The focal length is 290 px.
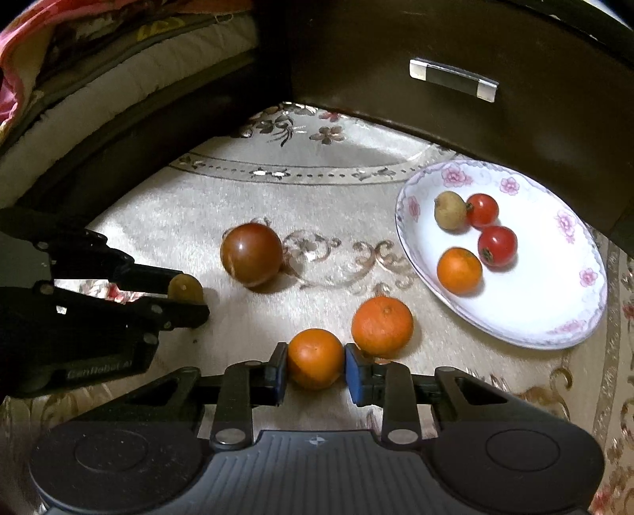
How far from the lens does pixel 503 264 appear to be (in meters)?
0.178

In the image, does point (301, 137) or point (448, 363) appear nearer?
point (448, 363)

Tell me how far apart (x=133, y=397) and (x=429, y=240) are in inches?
7.94

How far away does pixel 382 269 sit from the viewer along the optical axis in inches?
8.09

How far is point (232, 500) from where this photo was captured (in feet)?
0.124

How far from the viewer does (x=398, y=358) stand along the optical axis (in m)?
0.166

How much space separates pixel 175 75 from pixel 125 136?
0.098 m

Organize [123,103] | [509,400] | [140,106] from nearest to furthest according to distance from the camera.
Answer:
[509,400] → [123,103] → [140,106]

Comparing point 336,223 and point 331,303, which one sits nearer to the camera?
point 331,303

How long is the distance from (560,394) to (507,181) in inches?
7.45

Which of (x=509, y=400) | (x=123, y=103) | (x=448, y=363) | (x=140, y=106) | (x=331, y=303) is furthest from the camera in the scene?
(x=140, y=106)

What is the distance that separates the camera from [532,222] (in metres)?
0.210

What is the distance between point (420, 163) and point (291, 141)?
14.9cm

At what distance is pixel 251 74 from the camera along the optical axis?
1.147 ft

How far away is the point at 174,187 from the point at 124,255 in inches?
6.02

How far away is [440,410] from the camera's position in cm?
7.5

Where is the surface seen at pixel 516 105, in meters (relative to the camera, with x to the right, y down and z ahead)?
(0.190, -0.167, 0.199)

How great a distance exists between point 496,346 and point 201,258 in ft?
0.733

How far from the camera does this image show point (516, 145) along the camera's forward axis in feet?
0.747

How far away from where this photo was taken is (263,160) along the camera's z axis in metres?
0.294

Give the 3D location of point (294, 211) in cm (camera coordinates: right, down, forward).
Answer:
(-2.1, -5.8, 24.5)

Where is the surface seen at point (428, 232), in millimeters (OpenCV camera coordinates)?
(82, -35, 208)
